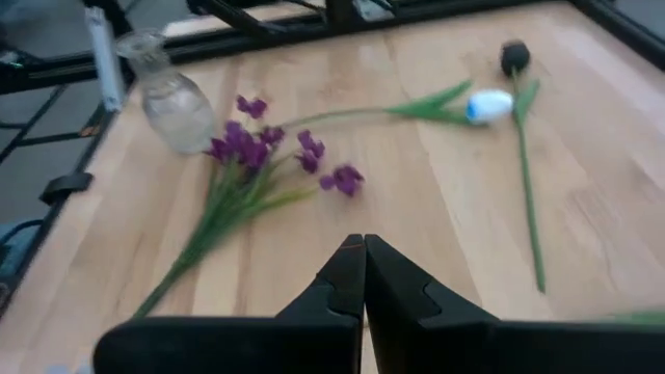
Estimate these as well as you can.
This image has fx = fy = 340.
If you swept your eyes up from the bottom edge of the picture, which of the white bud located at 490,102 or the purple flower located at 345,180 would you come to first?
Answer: the purple flower
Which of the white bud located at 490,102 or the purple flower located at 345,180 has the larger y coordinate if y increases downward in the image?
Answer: the purple flower
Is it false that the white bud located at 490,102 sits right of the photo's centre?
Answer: no
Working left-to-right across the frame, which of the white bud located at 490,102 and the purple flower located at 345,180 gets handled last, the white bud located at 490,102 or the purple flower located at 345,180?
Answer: the white bud
